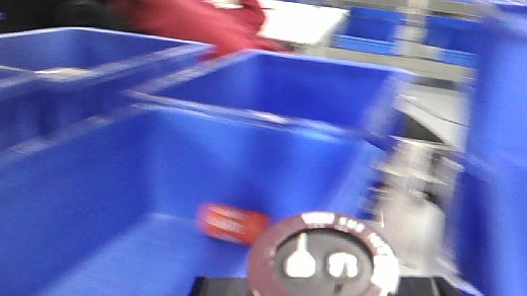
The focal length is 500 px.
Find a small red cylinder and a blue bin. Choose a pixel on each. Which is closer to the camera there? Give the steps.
Small red cylinder: at (233, 222), depth: about 62.8 cm
Blue bin: at (85, 215), depth: about 55.1 cm
Compare the depths: 55.1 < 62.8
Answer: blue bin
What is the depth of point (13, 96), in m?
0.591
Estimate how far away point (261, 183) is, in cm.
64.5
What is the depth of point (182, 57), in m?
0.940
